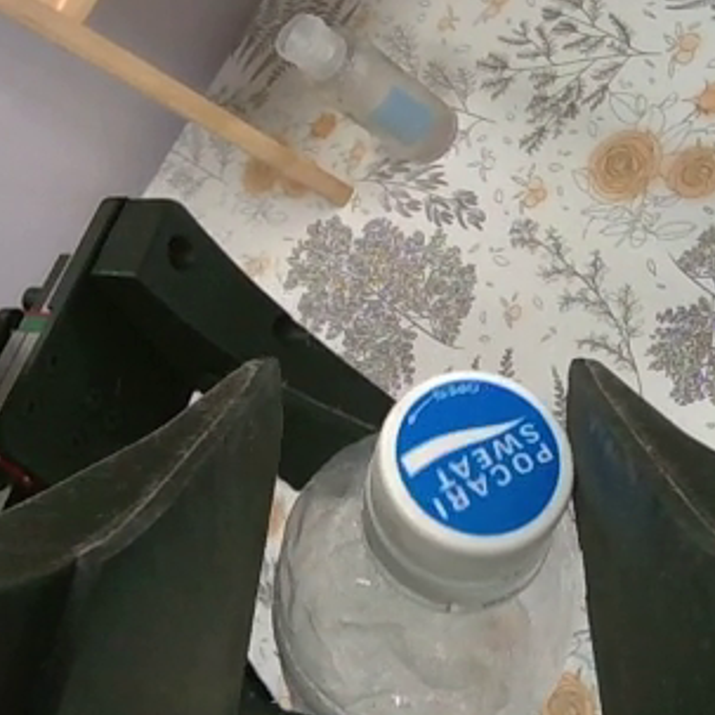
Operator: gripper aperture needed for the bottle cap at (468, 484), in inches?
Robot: about 1.1 in
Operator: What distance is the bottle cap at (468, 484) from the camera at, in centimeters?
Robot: about 13.3 cm
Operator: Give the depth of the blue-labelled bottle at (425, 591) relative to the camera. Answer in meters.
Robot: about 0.144 m
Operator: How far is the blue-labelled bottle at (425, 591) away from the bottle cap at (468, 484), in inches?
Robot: about 0.9 in
